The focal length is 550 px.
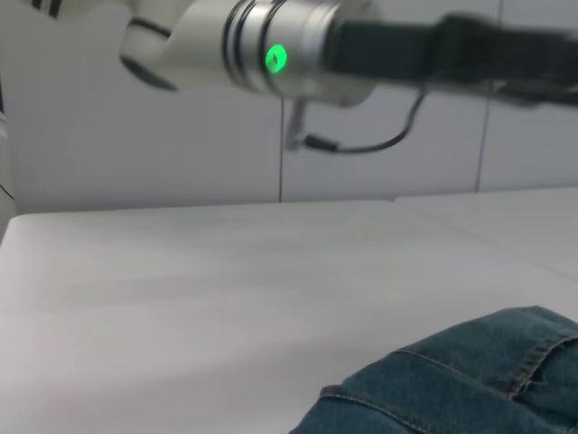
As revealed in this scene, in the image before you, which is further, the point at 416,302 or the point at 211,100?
the point at 211,100

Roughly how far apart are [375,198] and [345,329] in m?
0.473

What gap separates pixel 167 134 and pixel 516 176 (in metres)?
0.610

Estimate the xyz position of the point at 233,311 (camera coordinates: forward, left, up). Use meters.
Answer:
(0.475, 0.053, -0.081)

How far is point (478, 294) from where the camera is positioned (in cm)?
53.8

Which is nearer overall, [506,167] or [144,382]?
[144,382]

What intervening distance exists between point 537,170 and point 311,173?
0.435 metres

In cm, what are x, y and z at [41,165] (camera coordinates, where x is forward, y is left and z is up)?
(73.7, 33.9, 7.1)

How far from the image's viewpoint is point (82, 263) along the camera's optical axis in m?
0.570

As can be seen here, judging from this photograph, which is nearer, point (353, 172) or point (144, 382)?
point (144, 382)

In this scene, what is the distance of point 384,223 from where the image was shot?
0.768 metres

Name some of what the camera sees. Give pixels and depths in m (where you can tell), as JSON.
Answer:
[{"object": "shorts", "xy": [452, 384]}, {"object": "table", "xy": [181, 299], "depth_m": 0.493}]

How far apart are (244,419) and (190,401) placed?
0.128 feet

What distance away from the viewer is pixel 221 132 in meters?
0.790

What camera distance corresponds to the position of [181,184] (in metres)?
0.800

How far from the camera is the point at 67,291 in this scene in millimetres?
502

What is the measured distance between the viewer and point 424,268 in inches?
23.63

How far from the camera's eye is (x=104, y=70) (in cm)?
72.0
